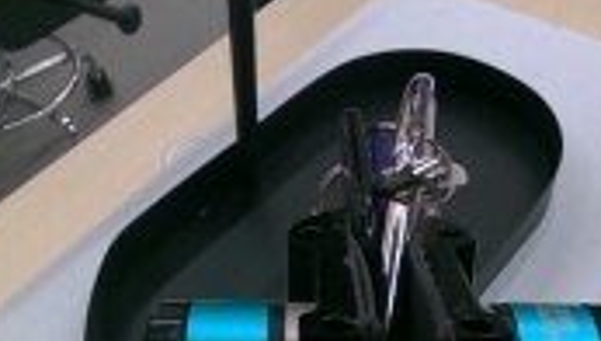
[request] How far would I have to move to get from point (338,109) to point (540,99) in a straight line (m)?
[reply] 0.120
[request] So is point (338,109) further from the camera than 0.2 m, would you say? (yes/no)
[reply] yes
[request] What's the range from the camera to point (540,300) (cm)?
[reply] 37.4
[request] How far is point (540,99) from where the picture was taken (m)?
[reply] 0.440
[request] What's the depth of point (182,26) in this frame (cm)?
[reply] 177.3
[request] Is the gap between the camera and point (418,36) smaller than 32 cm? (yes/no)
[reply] no
